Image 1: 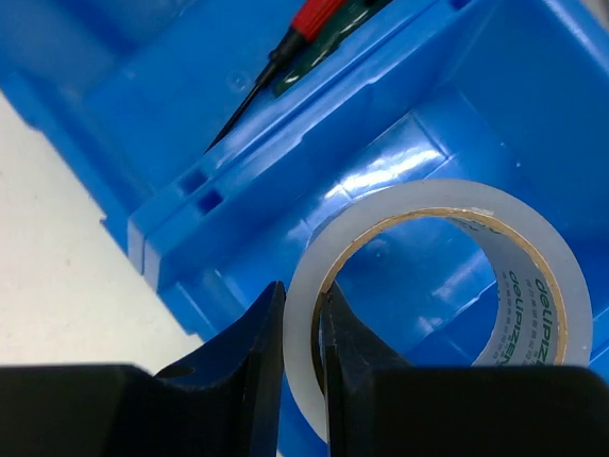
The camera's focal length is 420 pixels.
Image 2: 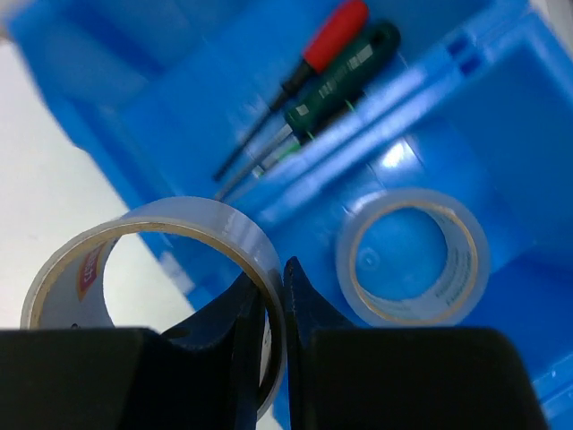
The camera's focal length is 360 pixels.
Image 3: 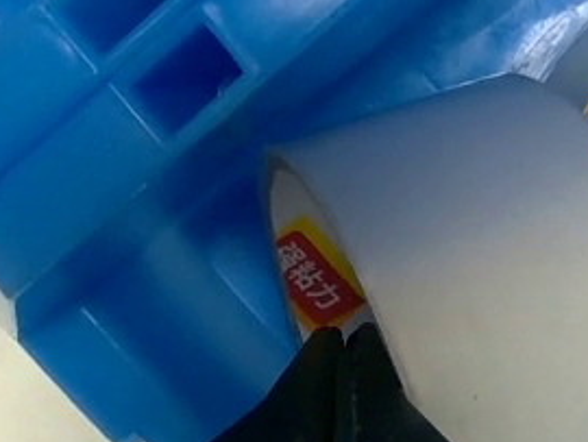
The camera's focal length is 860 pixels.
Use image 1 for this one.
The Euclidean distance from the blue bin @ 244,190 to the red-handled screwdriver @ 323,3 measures 16.0 centimeters.
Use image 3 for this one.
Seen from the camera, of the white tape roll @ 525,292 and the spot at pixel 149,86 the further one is the white tape roll @ 525,292.
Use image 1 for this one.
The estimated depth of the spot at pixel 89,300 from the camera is 29.6 centimeters.
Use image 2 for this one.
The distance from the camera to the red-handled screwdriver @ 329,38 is 25.0 centimeters.
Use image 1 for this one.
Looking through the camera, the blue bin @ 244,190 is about 18.7 centimeters away.
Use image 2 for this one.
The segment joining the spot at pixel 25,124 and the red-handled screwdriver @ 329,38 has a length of 25.2 centimeters.
